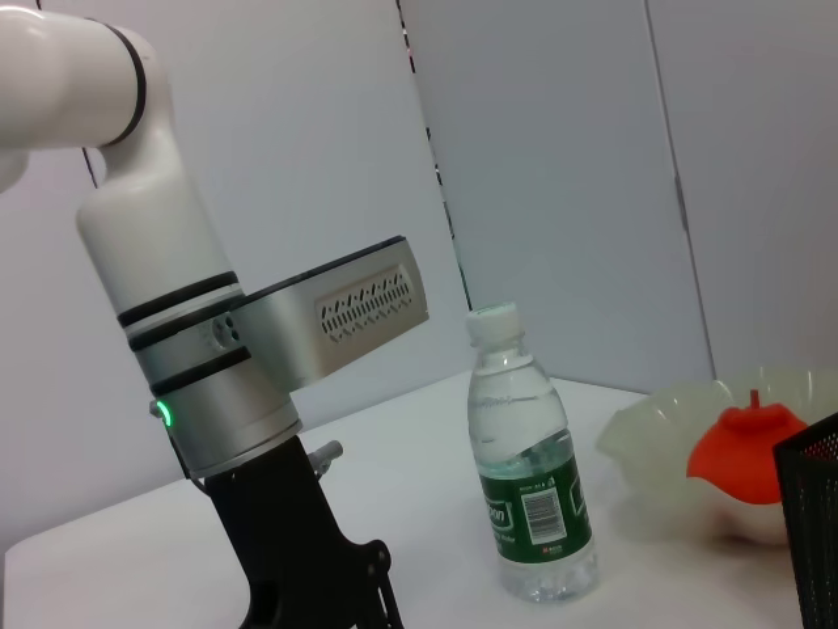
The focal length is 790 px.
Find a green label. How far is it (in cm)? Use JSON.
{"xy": [537, 511], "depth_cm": 46.2}
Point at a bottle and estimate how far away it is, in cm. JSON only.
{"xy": [519, 433], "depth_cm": 46.0}
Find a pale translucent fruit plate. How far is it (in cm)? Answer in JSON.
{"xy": [650, 438], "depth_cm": 59.0}
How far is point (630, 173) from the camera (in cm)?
72.6
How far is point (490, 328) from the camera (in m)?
0.460
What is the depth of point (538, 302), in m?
0.919
